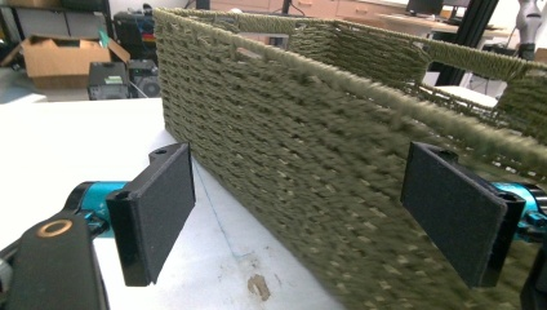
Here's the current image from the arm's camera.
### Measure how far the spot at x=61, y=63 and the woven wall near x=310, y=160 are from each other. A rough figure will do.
91 inches

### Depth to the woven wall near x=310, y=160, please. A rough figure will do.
6 inches

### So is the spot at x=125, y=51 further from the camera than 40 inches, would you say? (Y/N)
Y

